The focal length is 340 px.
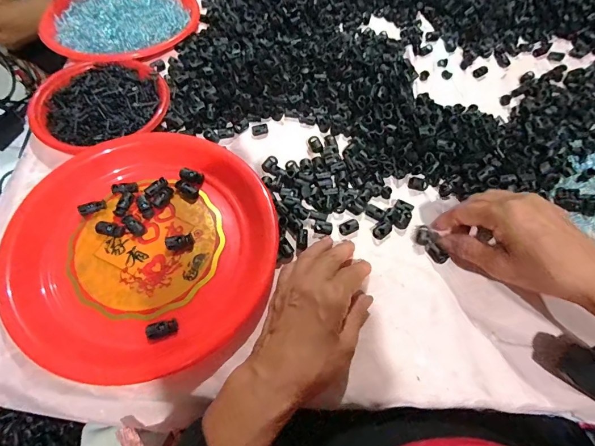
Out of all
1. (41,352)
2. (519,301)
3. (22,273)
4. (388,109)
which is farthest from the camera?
(388,109)

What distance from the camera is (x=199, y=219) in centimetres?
36.4

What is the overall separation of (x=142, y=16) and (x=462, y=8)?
487 millimetres

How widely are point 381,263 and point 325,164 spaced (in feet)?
0.43

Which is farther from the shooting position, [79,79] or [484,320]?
[79,79]

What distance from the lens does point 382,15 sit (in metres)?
0.56

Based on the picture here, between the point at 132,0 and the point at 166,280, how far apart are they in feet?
1.43

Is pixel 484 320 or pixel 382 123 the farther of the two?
pixel 382 123

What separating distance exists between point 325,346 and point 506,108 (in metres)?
0.42

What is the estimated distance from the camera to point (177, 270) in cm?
33.2

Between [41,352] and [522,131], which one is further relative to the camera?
[522,131]

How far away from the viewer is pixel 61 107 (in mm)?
405

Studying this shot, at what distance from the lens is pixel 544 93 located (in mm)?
480

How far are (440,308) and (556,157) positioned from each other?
9.18 inches

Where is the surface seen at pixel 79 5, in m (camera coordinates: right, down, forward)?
(-0.329, -0.328, 0.493)

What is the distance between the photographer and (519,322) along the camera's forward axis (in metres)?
0.34

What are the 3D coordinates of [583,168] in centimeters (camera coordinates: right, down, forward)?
(32.8, -6.3, 41.2)

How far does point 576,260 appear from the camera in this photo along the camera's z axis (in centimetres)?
28.2

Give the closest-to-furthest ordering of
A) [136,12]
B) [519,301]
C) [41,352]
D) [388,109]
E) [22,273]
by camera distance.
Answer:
[41,352], [22,273], [519,301], [388,109], [136,12]

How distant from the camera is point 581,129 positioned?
1.493 ft

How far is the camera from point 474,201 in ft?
1.11

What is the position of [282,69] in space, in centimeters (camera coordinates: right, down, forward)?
(-2.1, -20.2, 44.7)

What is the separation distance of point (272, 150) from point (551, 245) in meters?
0.29
